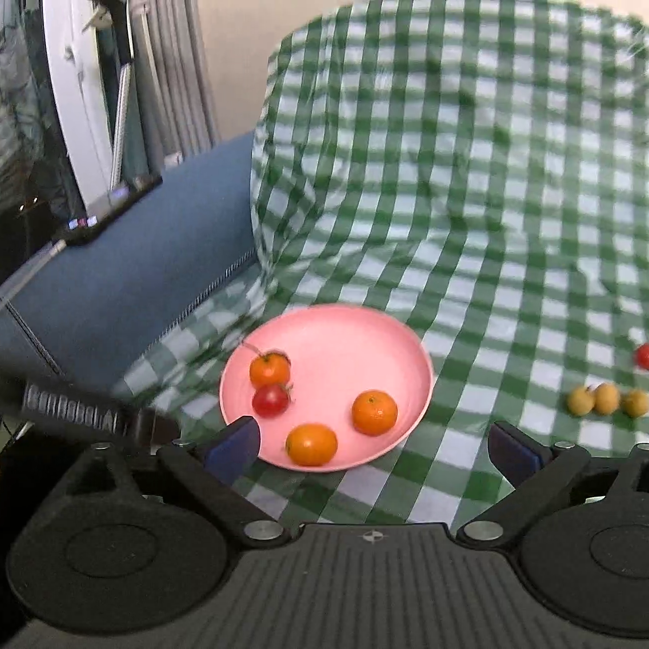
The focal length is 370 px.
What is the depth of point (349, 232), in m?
0.57
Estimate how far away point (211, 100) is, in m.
0.86
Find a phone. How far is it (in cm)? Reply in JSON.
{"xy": [112, 210], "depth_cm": 32.6}
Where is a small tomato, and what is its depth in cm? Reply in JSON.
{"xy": [648, 356], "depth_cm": 33.5}
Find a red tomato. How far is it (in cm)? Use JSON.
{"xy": [270, 401], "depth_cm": 31.8}
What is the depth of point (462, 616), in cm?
3.7
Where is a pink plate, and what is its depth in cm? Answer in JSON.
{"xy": [349, 335], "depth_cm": 39.6}
